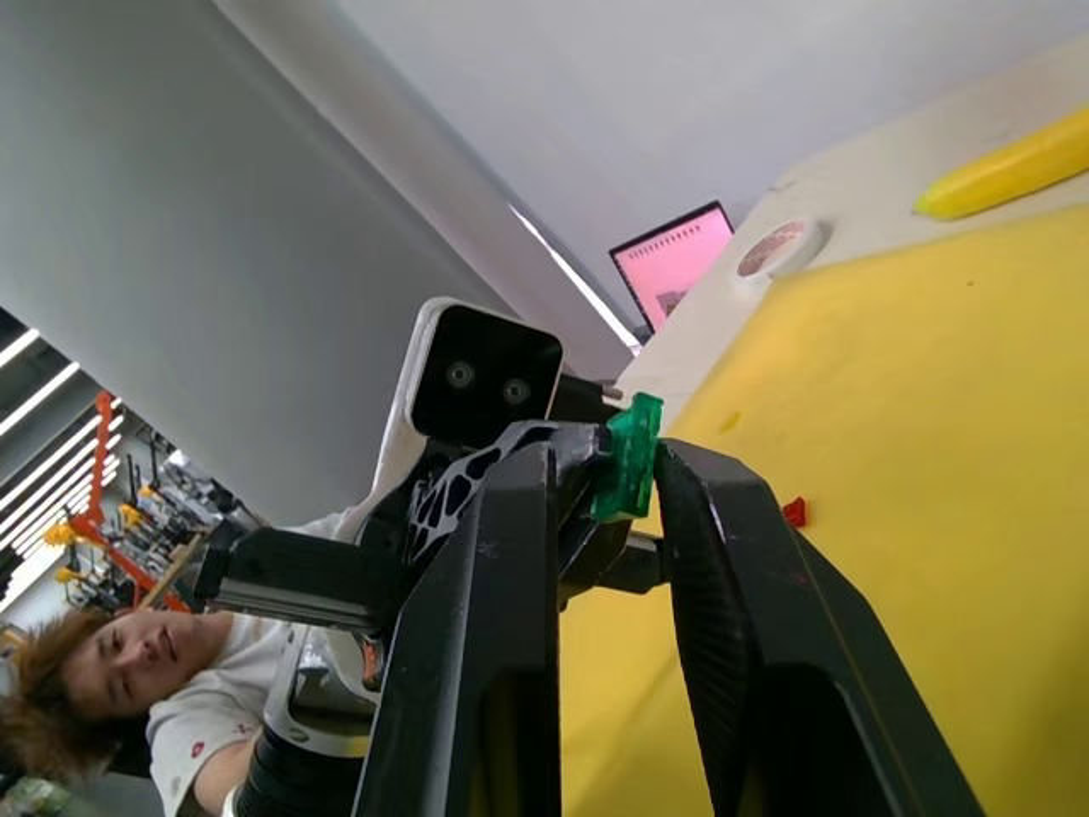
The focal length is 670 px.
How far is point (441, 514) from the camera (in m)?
0.167
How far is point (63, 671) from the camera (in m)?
0.937
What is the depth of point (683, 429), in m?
0.542
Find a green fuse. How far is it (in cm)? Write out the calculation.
Pixel: (621, 497)
Edge pixels: (617, 520), (642, 393)
Size in the image = √((642 − 617)² + (520 − 393)²) = 129 px
True size ≈ 2.0 cm
Distance = focal length × true size ÷ size in the image = 670 × 2.0 ÷ 129 = 10.4 cm
